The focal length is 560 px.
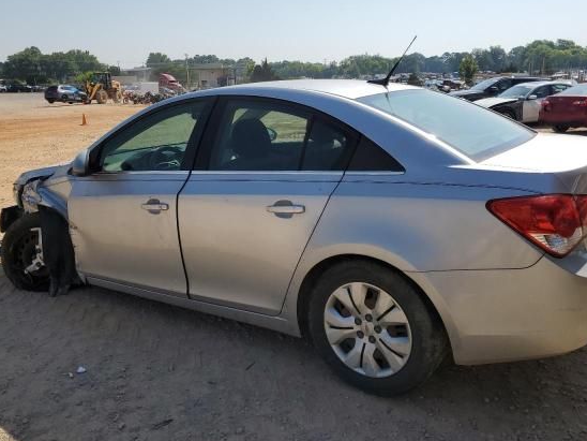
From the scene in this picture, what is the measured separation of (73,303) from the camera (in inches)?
177

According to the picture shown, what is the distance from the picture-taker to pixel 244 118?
3.54 m

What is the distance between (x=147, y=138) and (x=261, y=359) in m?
1.75

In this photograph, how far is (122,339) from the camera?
3.88m

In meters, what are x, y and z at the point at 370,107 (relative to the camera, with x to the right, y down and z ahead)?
(0.42, -0.62, 3.09)

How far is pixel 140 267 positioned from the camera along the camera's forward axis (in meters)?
3.84

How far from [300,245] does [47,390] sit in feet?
5.61

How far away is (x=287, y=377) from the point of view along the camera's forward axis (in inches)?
131

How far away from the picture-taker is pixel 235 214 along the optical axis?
10.7 feet

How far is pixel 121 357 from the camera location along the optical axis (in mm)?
3636

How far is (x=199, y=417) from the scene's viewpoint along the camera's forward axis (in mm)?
2967

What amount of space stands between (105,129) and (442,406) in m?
21.5

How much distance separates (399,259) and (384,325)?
0.39m

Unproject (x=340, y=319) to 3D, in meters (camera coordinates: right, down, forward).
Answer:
(0.25, 0.53, 3.01)

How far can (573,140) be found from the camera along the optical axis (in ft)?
11.4

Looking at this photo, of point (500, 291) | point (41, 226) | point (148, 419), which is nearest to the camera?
point (500, 291)

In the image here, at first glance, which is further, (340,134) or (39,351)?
(39,351)

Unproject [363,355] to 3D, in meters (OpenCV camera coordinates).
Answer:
(0.37, 0.72, 2.99)

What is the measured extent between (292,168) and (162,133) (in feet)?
4.07

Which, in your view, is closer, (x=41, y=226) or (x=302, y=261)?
(x=302, y=261)

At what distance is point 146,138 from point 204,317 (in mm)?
1349

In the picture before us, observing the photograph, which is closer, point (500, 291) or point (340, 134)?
point (500, 291)

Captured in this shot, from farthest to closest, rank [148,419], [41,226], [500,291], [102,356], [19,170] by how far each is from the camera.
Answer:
[19,170]
[41,226]
[102,356]
[148,419]
[500,291]
